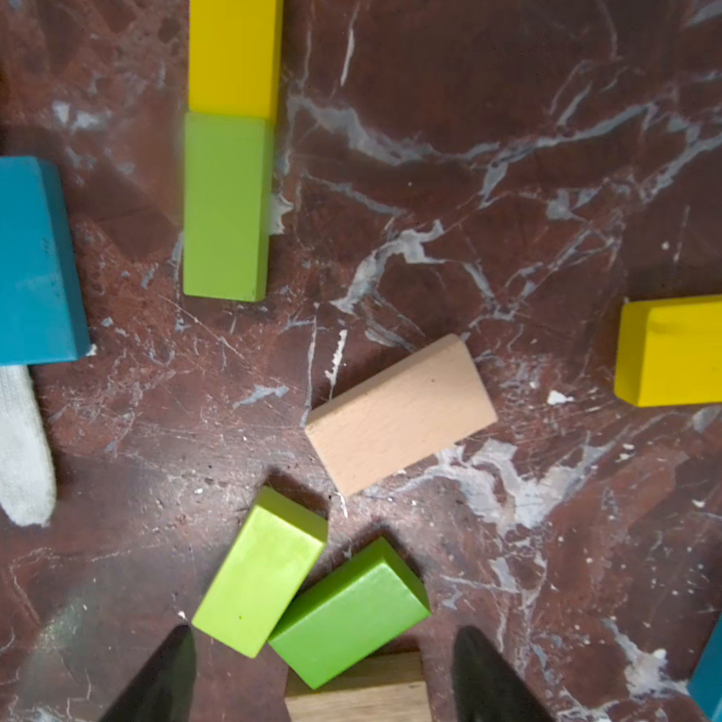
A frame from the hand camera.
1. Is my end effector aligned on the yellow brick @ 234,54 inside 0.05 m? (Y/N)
N.
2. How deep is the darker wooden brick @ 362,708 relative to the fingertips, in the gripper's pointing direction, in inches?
1.8 in forward.
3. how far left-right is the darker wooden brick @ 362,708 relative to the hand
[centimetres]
Maybe 1.5 cm right.
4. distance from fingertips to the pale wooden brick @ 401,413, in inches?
roughly 2.8 in
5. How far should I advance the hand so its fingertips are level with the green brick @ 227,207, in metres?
Estimated 0.081 m.
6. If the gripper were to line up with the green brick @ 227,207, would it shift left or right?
For the green brick @ 227,207, it's left.
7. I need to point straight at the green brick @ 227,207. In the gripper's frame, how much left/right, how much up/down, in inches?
The gripper should go 1.2 in left and 3.0 in up.
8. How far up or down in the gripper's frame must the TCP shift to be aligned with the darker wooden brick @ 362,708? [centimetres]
Shift 10.2 cm down.
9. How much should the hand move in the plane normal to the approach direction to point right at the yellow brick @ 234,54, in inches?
You'd move 1.0 in left and 4.4 in up.
